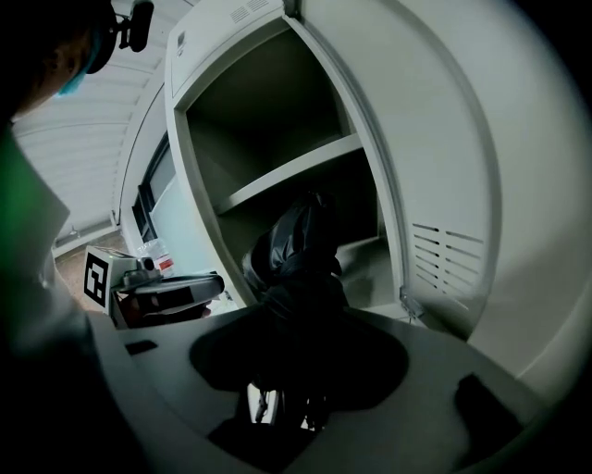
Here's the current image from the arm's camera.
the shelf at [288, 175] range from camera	191 millimeters
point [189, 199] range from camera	197 millimeters
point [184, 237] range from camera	1516 millimeters
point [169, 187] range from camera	1382 millimeters
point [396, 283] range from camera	134 millimeters
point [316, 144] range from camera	462 millimeters
